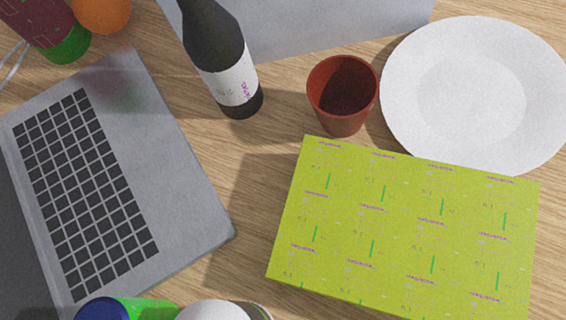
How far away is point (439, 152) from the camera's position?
1.554 ft

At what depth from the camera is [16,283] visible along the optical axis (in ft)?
1.458

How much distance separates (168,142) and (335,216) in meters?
0.238

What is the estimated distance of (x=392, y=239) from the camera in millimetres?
400

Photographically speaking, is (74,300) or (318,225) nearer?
(318,225)

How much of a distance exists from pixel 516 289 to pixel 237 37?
0.346 metres

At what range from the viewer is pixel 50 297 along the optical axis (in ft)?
1.519

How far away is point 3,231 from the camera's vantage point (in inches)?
18.50

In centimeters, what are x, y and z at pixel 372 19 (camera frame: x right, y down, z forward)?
(10.9, -17.1, 50.9)

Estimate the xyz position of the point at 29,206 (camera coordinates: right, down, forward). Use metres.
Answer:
(-0.322, 0.059, 0.516)

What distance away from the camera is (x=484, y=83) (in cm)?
50.3

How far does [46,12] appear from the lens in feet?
1.706

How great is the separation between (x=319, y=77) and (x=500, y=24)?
0.778 feet

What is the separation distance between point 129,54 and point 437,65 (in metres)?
0.412

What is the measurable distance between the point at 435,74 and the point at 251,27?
23.3 cm

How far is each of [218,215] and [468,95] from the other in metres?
0.330

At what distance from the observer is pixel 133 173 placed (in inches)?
20.21

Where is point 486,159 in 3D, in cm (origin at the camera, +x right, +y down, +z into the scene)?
(22.5, -0.1, 46.6)

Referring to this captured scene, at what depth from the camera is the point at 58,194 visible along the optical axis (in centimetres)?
51.6
